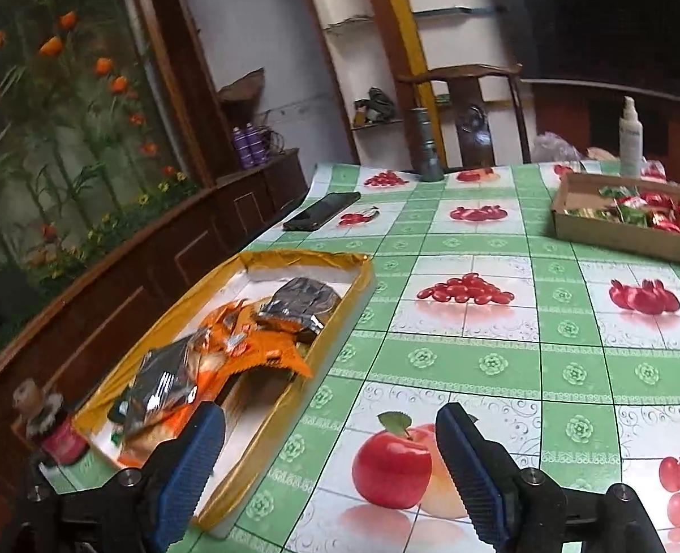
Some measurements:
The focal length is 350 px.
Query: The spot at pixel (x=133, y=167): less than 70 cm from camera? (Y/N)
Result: N
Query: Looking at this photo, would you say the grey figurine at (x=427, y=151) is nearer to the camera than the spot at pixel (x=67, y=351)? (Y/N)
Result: Y
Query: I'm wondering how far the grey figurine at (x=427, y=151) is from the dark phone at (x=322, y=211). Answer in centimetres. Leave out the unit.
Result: 24.6
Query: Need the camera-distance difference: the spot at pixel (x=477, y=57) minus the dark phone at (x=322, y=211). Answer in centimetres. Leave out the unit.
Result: 69.3
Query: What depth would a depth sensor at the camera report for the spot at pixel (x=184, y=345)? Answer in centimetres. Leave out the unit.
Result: 24.4
